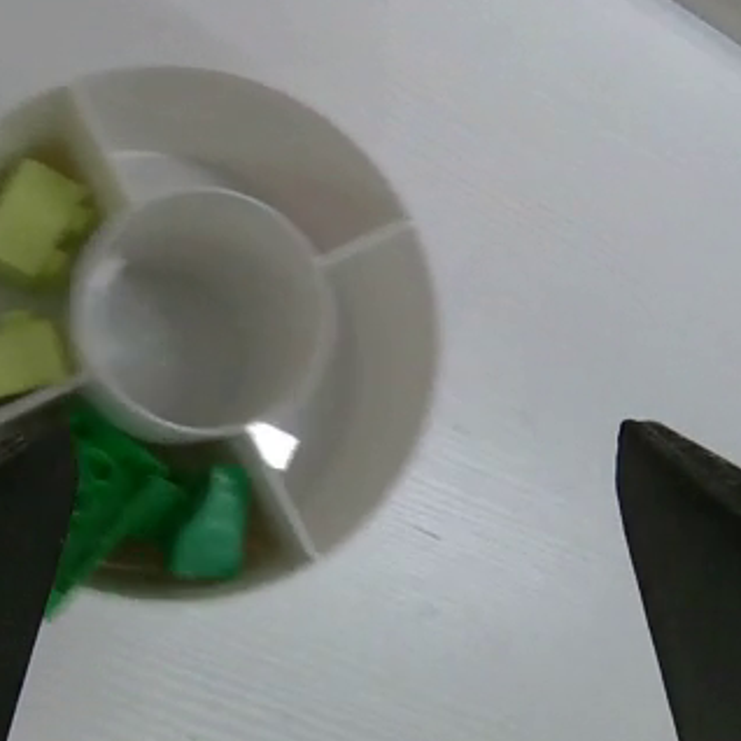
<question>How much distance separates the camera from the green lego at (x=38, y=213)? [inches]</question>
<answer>10.5 inches.</answer>
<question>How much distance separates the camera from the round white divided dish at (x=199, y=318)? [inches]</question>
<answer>11.2 inches.</answer>
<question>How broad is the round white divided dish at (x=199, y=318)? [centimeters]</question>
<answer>6.3 centimeters.</answer>
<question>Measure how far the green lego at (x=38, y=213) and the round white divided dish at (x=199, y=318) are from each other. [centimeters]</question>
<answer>5.6 centimeters.</answer>
